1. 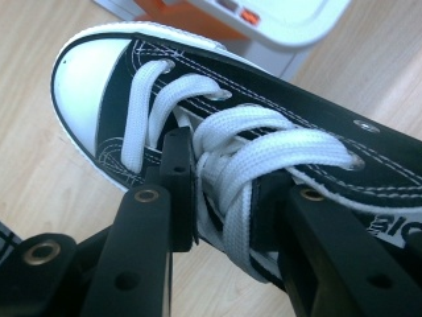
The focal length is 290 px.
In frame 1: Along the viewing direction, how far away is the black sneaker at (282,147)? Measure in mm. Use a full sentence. Along the camera's viewing axis, the black sneaker at (282,147) is 90 mm out.
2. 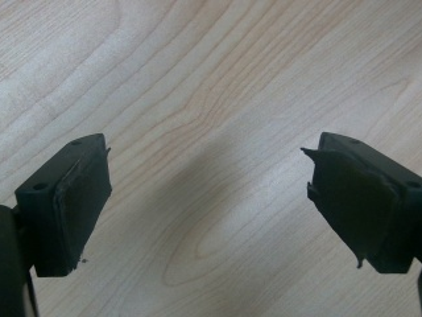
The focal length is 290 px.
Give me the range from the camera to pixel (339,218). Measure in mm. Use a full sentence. From the viewpoint of this photo, pixel (339,218) is 94 mm away.
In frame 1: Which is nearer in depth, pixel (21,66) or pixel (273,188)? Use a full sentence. Of pixel (21,66) and pixel (273,188), the camera is closer to pixel (273,188).
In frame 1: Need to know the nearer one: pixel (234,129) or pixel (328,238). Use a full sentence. Between pixel (234,129) and pixel (328,238), the lens is nearest to pixel (328,238).
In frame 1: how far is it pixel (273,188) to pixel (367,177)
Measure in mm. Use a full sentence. The estimated distance from pixel (367,177) to pixel (273,188) is 29 mm.
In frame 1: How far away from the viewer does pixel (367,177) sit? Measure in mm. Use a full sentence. In camera coordinates, pixel (367,177) has a depth of 90 mm.
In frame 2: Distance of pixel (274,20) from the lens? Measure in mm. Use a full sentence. From where the picture was taken, pixel (274,20) is about 158 mm away.
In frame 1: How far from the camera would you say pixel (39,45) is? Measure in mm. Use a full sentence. Seen from the camera, pixel (39,45) lies at a depth of 334 mm.
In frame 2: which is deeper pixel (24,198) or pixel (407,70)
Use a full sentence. For pixel (24,198) versus pixel (407,70), the deeper object is pixel (407,70).
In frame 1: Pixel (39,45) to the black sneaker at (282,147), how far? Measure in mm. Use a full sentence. The estimated distance from the black sneaker at (282,147) to pixel (39,45) is 363 mm.
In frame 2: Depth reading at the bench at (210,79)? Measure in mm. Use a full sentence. The picture puts the bench at (210,79) at a depth of 152 mm.
